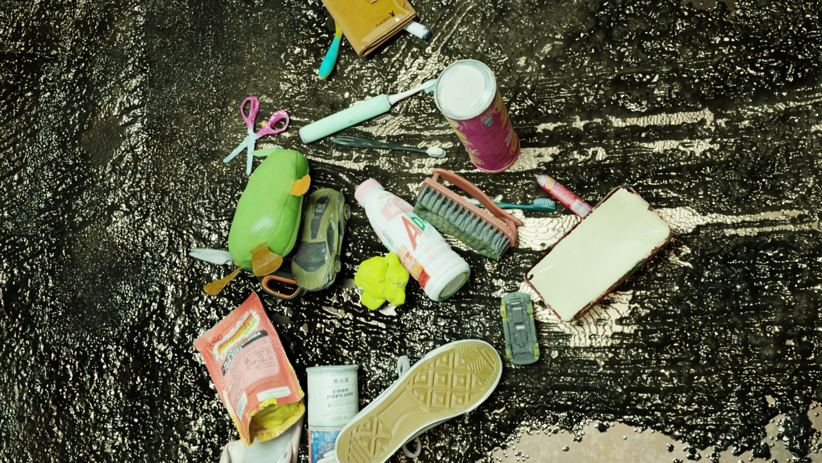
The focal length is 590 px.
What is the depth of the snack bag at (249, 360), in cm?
82.8
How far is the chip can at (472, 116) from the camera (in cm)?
72.7
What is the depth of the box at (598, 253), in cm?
71.0
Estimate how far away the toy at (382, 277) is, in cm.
80.6
